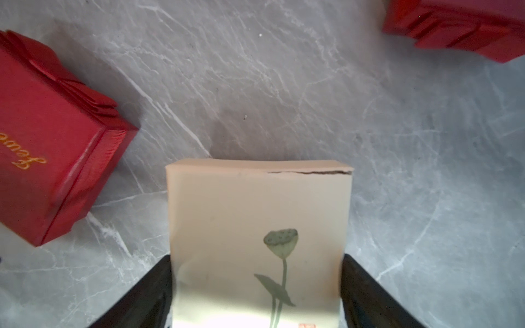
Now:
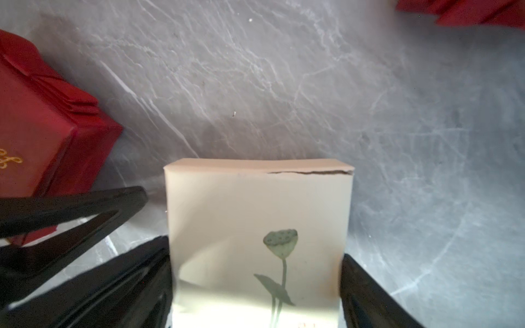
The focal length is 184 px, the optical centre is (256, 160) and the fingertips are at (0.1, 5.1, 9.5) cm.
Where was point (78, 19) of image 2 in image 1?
[95, 27]
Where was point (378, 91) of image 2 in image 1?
[368, 98]
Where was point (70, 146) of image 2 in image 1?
[95, 146]
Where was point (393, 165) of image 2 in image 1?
[381, 161]
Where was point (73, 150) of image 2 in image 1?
[96, 151]
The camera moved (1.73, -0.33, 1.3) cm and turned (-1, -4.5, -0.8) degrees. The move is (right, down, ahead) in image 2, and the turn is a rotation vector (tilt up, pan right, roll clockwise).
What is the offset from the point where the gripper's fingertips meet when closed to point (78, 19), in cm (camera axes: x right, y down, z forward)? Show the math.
Same point in image 1: (95, 27)
Lens distortion: small
Corrected for the turn = (95, 27) rotated by (1, 4.5, 0.8) degrees = (119, 28)
Shift in x = 119 - 78 = 41 px
Pixels from centre = 119 - 256 = -137 px
Depth = (focal length × move right - pixels from centre × move ahead) / shift = (184 × 1.73 - (-137) × 1.3) / 41 = (318.32 - (-178.1)) / 41 = 496.42 / 41 = 12.1 cm
Right of the camera ≈ -11.8 cm
Down from the camera ≈ -8.7 cm
Offset = (right, down, depth) - fingertips = (-11.8, -8.7, 12.1) - (0.1, 5.1, 9.5) = (-11.9, -13.8, 2.6) cm
Is that point where the fingertips would close? no
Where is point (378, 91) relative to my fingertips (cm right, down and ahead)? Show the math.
Same point in image 1: (368, 98)
Lens distortion: small
Corrected for the turn = (368, 98) rotated by (1, 4.5, 0.8) degrees = (391, 93)
Shift in x = 391 - 378 = 13 px
Pixels from centre = 391 - 256 = 135 px
Depth = (focal length × move right - pixels from centre × move ahead) / shift = (184 × 1.73 - 135 × 1.3) / 13 = (318.32 - 175.5) / 13 = 142.82 / 13 = 11.0 cm
Right of the camera ≈ 7.3 cm
Down from the camera ≈ -3.8 cm
Offset = (right, down, depth) - fingertips = (7.3, -3.8, 11.0) - (0.1, 5.1, 9.5) = (7.2, -8.9, 1.5) cm
Is that point where the fingertips would close? no
